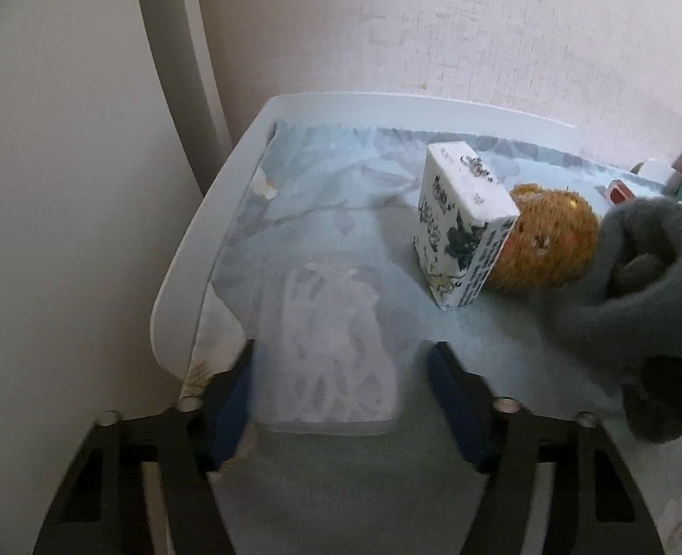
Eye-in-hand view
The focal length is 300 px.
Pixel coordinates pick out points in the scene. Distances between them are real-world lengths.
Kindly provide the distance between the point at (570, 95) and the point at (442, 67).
Looks like 13.8 cm.
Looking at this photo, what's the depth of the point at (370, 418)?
The point at (370, 418) sits about 12.5 cm away.
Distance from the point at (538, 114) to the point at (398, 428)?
About 29.2 cm apart.
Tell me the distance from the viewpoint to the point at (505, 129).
Approximately 22.7 cm.
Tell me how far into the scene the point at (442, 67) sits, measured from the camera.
Around 19.0 cm.
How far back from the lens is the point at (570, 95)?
18.4 cm, roughly.
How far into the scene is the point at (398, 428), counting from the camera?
The camera is 12.2 cm from the point at (398, 428).
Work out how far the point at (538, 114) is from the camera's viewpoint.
The camera is 21.0 cm from the point at (538, 114).
